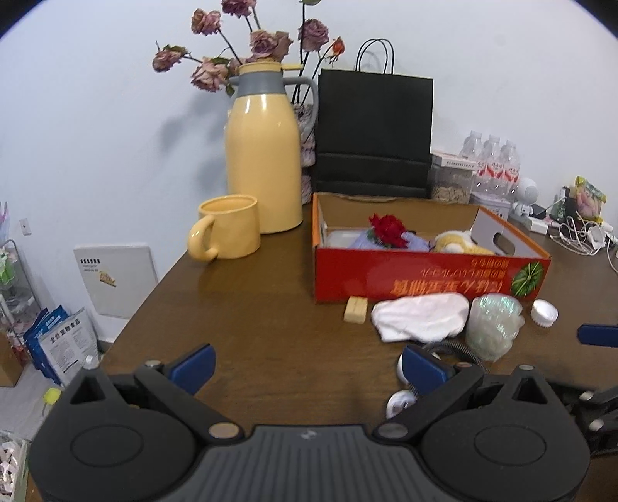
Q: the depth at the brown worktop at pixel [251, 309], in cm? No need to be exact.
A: 32 cm
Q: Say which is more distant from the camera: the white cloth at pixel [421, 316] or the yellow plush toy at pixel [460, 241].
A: the yellow plush toy
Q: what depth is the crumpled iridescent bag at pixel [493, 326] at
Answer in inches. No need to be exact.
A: 9 in
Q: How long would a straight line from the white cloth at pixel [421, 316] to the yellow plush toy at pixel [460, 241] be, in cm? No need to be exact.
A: 14 cm
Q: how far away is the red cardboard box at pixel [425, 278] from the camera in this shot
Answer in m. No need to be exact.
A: 0.31 m
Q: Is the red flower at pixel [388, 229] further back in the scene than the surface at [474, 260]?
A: yes
